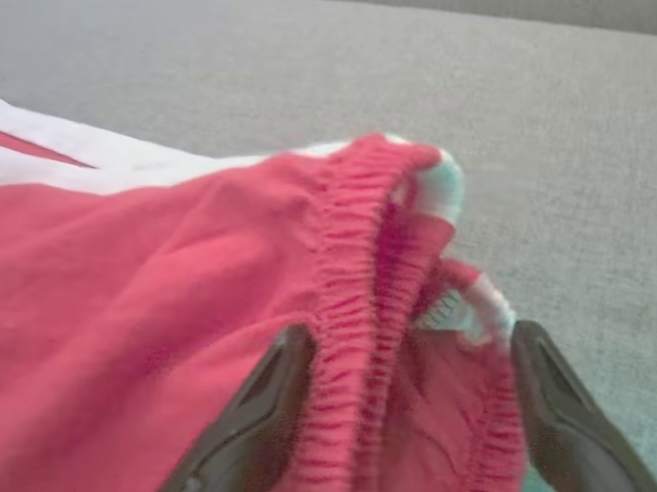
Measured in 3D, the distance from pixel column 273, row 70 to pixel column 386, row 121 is 7.6cm.
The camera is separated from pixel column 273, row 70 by 25.8cm.
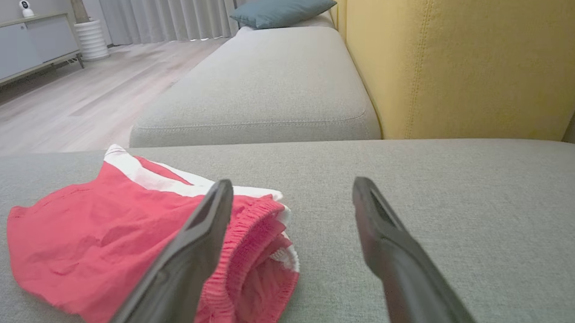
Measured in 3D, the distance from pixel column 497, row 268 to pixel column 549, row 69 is 40.1cm.
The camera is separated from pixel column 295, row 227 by 28.0cm.
